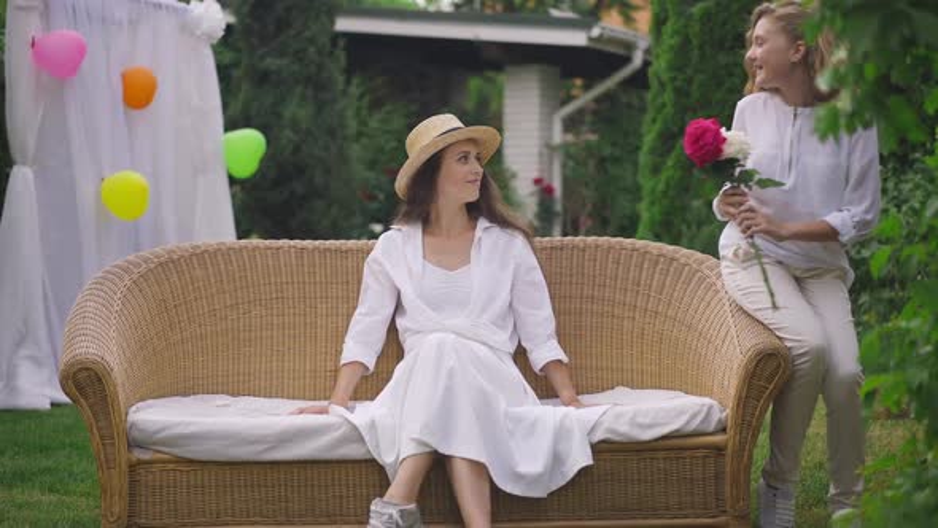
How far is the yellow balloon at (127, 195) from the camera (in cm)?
671.1
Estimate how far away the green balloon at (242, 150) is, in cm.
753.5
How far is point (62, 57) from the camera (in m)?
6.535
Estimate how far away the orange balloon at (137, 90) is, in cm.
700.8
